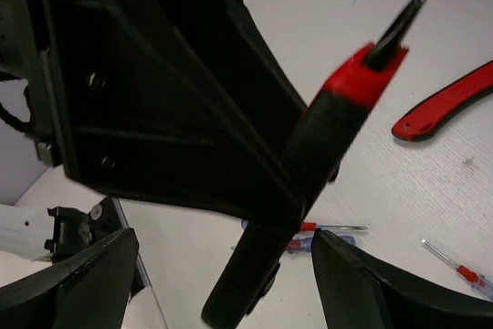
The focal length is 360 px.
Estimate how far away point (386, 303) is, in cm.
7.8
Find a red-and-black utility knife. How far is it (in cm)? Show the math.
Location: (433, 112)
Edge pixels: (449, 85), (465, 108)
Size in the image = sqrt((465 - 449)^2 + (108 - 85)^2) = 28 px
Real size: about 3.0 cm
Distance from the camera = focal length * real size / size in the image = 360 * 3.0 / 28 = 38.6 cm
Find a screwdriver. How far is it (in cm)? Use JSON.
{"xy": [479, 282], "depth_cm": 34.4}
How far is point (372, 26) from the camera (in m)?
0.494
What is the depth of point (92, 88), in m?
0.114
